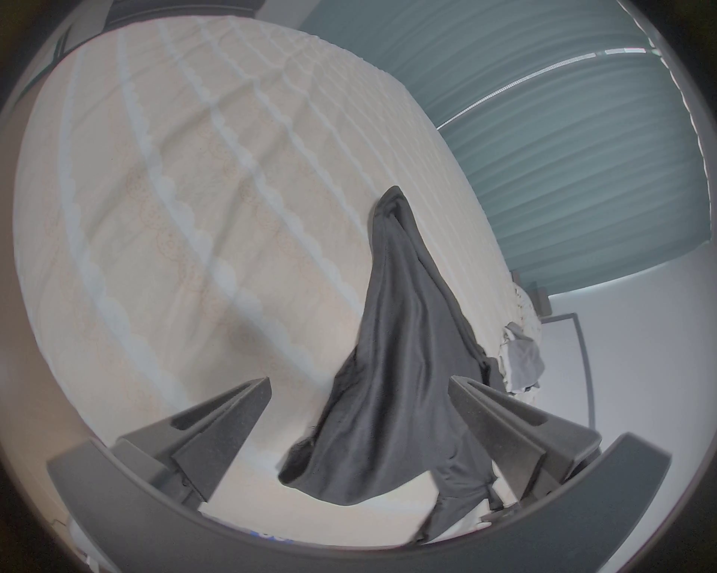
1. The spot at column 445, row 274 vs the spot at column 409, row 369: is the first one nearer the camera?
no
2. What's the distance from my viewpoint to the spot at column 249, row 149 in mm? Digits only.
147
3. Depth reading at the spot at column 357, row 145 in mm? Digits only.
265
4. Depth of the spot at column 358, row 243 from the viewer in mm? Digits only.
213
5. ok so the spot at column 391, row 244 and the spot at column 453, row 248, which one is further away from the camera in this shot
spot at column 453, row 248
6. what's the real distance the spot at column 409, row 369 to the spot at column 249, row 149
(Unit: mm) Digits only.
279
